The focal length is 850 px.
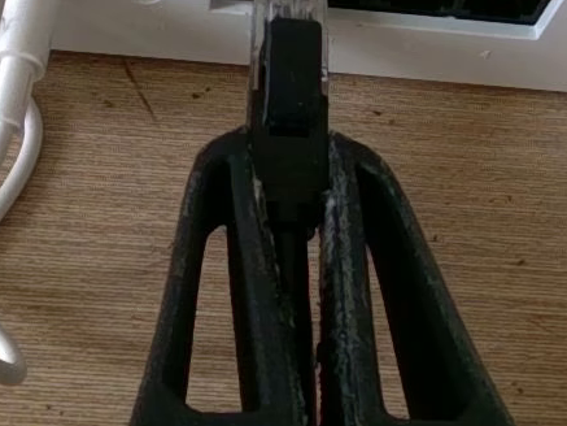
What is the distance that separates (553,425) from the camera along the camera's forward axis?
13.8 centimetres

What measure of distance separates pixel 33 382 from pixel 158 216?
0.035 meters

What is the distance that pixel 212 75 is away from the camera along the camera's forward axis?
0.159 m

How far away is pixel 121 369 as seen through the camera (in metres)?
0.133

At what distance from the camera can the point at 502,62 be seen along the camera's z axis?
0.157m

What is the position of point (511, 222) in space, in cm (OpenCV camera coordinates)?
(4.0, 0.2, 15.2)

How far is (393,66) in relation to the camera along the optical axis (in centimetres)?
15.9

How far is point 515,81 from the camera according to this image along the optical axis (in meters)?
0.161

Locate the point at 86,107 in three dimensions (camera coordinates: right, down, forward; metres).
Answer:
(-0.036, -0.019, 0.152)

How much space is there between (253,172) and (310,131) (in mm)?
11

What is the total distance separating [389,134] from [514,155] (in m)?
0.023

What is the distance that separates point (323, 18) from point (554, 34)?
0.046 metres

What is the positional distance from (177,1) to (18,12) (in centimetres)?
2.8

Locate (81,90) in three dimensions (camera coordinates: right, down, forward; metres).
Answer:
(-0.038, -0.023, 0.154)

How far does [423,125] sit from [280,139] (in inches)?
1.96

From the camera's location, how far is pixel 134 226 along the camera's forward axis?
0.470 ft

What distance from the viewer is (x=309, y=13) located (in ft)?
0.427

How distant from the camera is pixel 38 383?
0.426ft
